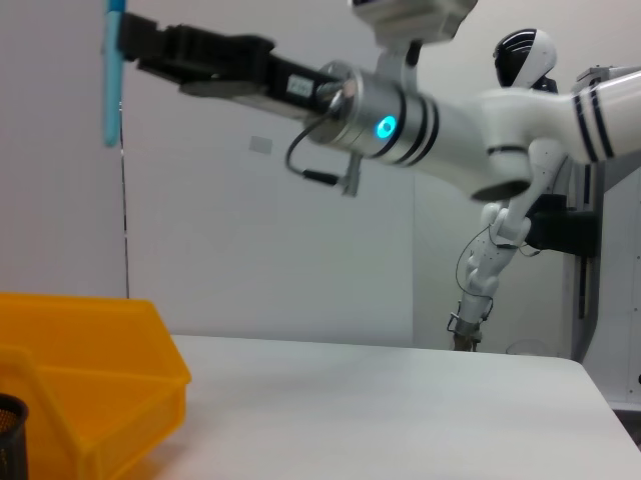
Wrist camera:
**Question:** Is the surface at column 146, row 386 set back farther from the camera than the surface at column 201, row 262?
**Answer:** No

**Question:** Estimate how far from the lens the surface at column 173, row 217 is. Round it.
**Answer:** 0.84m

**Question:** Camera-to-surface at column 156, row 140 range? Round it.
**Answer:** 0.83m

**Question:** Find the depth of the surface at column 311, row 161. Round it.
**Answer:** 0.80m

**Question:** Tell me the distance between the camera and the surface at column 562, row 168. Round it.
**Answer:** 1.83m

